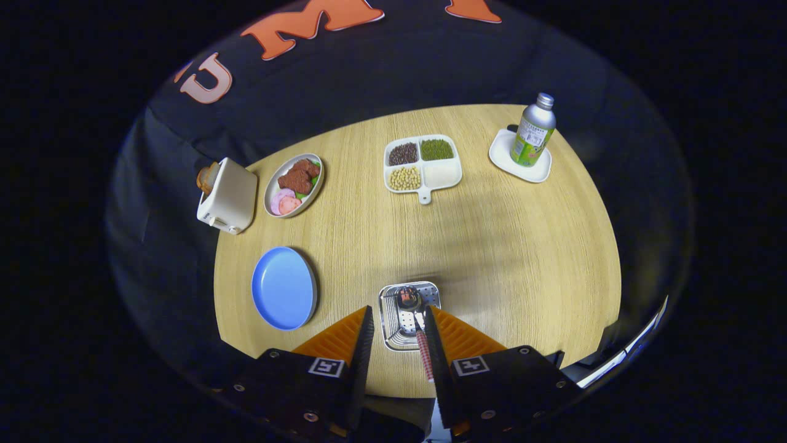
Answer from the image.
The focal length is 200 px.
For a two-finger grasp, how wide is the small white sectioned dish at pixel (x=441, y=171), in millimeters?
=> 153 mm
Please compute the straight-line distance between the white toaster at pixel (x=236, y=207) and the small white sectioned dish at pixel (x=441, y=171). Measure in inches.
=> 20.3 in
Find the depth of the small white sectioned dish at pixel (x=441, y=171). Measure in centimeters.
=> 35.8 cm
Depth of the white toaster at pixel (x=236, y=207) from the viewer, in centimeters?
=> 40.5 cm
